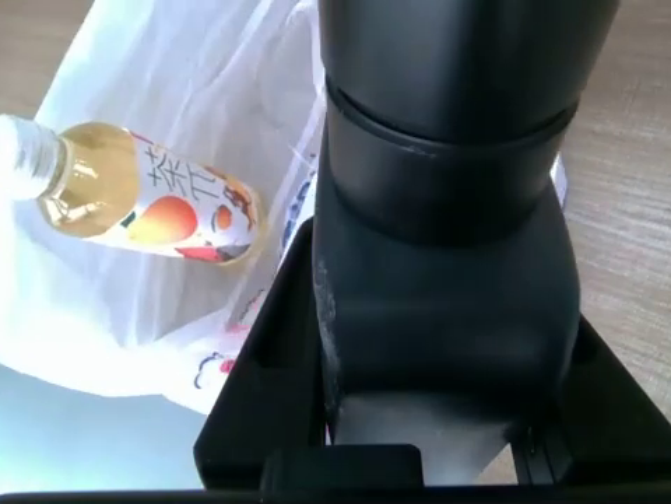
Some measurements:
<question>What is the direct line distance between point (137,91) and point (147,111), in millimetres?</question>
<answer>about 20 mm</answer>
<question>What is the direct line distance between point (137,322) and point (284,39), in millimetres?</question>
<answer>about 259 mm</answer>
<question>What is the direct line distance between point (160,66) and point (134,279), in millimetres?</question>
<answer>about 168 mm</answer>
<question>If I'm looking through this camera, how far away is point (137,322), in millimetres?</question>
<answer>about 382 mm</answer>
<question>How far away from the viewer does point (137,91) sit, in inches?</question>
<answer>about 12.4 in</answer>
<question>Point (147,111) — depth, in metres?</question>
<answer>about 0.335 m</answer>
